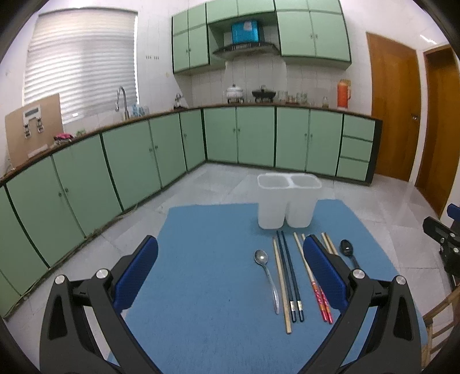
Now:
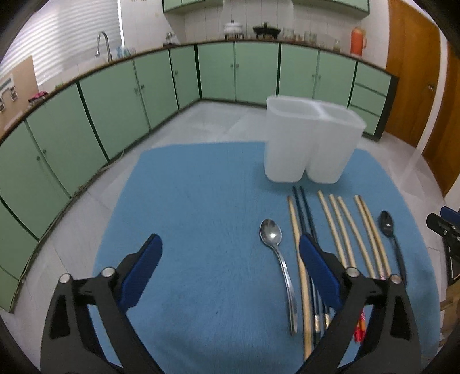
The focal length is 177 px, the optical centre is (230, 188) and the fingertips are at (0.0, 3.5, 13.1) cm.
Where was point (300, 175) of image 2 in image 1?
[281, 223]
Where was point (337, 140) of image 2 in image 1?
[301, 199]
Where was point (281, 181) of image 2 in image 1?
[269, 228]
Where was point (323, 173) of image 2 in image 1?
[297, 221]
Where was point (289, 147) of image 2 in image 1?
[270, 207]
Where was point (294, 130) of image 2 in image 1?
[272, 196]
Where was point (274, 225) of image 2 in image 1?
[263, 252]
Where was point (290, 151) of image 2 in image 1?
[272, 209]
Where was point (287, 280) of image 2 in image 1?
[271, 283]
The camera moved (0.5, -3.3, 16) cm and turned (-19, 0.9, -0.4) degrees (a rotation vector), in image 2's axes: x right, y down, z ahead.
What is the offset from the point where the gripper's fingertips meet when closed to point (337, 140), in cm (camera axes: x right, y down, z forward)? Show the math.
In image 1: (301, 199)
Lens distortion: too large to triangulate
Depth ≈ 21.3 cm
Right of the camera ≈ 15.2 cm
Down from the camera ≈ -6.9 cm
From the fingertips = (right, down, depth) - fingertips = (15.2, -6.9, 21.3) - (0.0, 3.5, 13.1) = (15.2, -10.4, 8.2) cm
Between the fingers? no
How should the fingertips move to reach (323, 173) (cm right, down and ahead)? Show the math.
In image 1: (297, 221)
Lens distortion: too large to triangulate
Depth ≈ 26.6 cm
Right of the camera ≈ 15.5 cm
Down from the camera ≈ -2.6 cm
From the fingertips = (right, down, depth) - fingertips = (15.5, -2.6, 26.6) - (0.0, 3.5, 13.1) = (15.5, -6.1, 13.5) cm
Between the fingers? no
